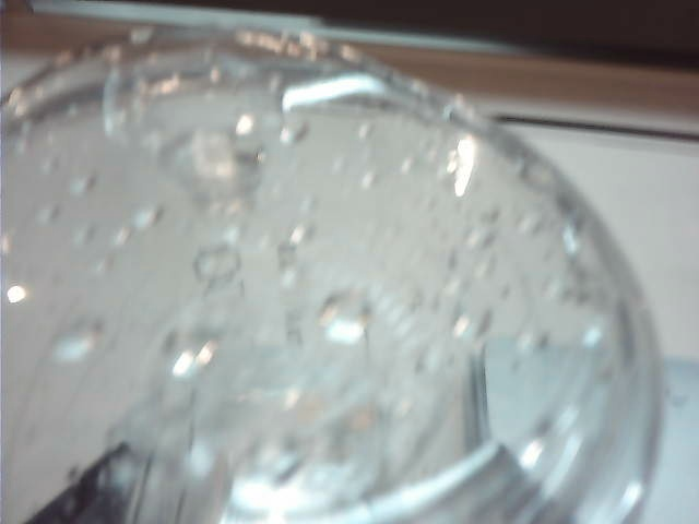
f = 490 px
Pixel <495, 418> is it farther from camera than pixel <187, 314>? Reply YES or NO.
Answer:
NO
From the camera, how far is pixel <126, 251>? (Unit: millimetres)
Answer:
About 264mm
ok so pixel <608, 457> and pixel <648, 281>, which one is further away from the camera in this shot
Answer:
Pixel <648, 281>
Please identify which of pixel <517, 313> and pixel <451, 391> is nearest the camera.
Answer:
Pixel <451, 391>
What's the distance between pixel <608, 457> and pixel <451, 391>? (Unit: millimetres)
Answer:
About 60mm
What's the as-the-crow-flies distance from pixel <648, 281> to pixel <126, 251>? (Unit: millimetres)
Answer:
About 274mm
